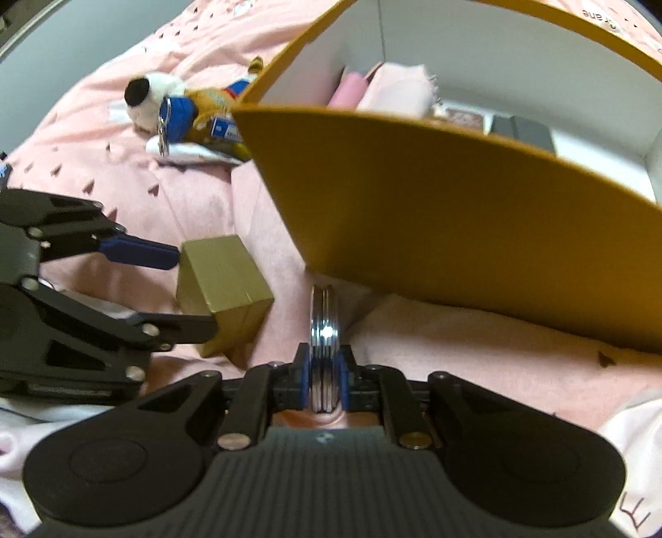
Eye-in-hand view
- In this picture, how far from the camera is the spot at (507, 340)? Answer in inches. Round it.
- ~5 in.
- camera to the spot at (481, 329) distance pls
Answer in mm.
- ~141 mm.
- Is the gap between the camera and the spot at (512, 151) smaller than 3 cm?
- No.
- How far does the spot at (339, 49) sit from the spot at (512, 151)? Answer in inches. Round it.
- ~5 in.
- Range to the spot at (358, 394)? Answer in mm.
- ~88 mm.
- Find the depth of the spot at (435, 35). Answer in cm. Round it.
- ~19 cm.
